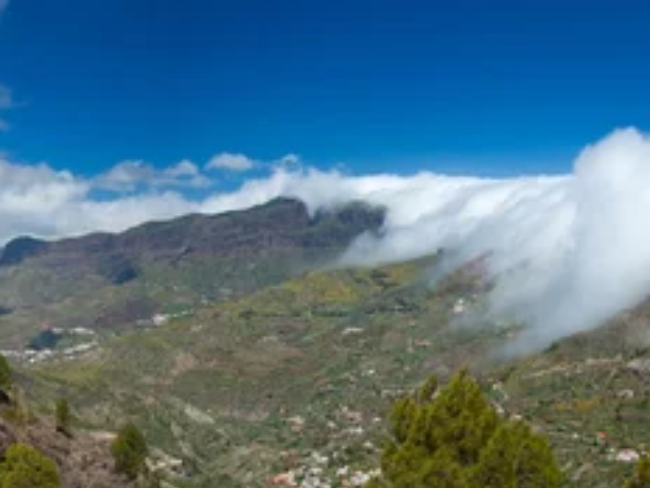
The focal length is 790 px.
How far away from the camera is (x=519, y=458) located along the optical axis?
1648 inches

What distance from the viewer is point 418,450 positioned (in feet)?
145

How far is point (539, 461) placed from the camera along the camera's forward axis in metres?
41.8

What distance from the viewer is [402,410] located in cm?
5095

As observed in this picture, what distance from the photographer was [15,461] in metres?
63.2

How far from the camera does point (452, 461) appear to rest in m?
42.2

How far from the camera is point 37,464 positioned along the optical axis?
64.0 m

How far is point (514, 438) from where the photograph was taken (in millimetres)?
42056
